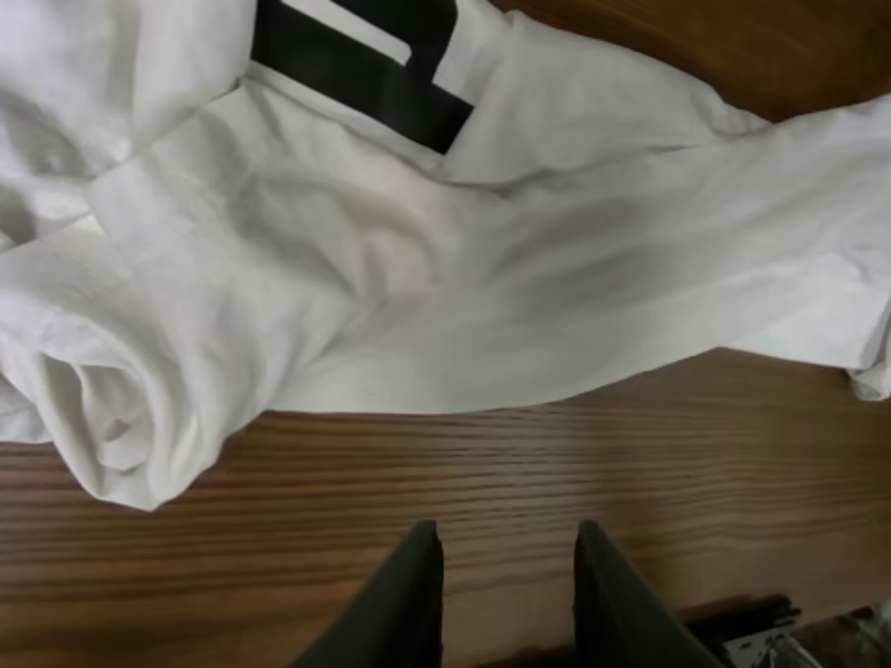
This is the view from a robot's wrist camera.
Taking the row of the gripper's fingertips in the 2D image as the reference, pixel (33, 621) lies below it.
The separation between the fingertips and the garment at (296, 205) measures 14 cm.
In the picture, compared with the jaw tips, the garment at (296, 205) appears higher.
